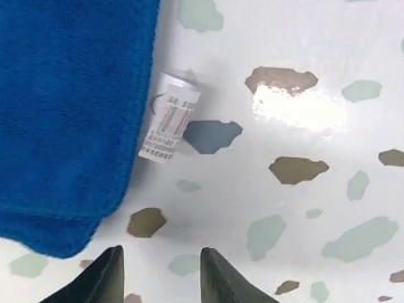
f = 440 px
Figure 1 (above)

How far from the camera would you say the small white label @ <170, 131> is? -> 5.7 inches
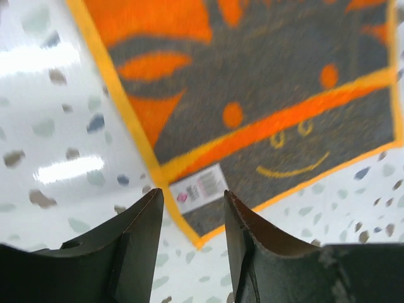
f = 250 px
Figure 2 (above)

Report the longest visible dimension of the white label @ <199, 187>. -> 1.8 inches
